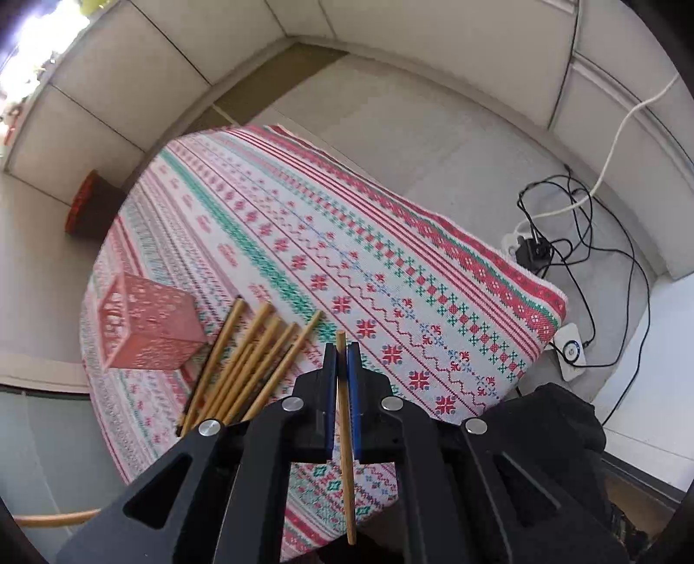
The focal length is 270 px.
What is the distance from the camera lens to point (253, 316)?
23.1 cm

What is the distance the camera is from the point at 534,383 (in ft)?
1.143

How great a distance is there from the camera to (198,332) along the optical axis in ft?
0.800

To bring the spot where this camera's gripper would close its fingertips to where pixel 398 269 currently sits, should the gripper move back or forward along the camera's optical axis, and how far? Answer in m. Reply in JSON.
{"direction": "forward", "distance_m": 0.071}

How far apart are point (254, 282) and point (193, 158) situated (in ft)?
0.883

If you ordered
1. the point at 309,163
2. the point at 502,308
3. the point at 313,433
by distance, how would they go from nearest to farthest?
the point at 313,433 < the point at 502,308 < the point at 309,163

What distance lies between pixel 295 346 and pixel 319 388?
4.90 inches

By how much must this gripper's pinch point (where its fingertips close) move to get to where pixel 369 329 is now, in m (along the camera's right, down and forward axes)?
(0.019, -0.005, 0.068)

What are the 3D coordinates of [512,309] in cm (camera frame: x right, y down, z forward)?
(12.5, 1.7, 16.7)

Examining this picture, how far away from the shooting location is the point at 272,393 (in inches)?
8.22

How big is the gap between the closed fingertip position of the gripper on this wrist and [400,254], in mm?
105

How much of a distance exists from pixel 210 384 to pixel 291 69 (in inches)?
42.32

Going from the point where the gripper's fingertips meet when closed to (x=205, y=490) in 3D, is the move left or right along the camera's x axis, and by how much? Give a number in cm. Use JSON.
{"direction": "left", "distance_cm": 3.4}

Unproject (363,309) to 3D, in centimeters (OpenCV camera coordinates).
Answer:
(1.6, 1.7, 20.1)

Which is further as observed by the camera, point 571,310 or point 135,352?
point 571,310

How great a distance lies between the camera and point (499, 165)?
17.85 inches

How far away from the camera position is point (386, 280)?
201 millimetres

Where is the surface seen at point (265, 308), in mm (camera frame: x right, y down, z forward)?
(-67, 18, 225)

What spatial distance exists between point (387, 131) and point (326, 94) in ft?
0.907

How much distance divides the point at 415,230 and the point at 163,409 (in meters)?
0.341

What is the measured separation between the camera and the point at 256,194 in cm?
26.5

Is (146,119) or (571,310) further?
(146,119)

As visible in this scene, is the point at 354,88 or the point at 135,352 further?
the point at 354,88

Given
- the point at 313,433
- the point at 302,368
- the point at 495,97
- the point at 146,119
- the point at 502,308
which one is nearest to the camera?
the point at 313,433

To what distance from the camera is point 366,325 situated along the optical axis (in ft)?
0.651

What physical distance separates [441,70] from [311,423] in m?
0.731

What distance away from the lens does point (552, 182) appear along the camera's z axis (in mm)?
403
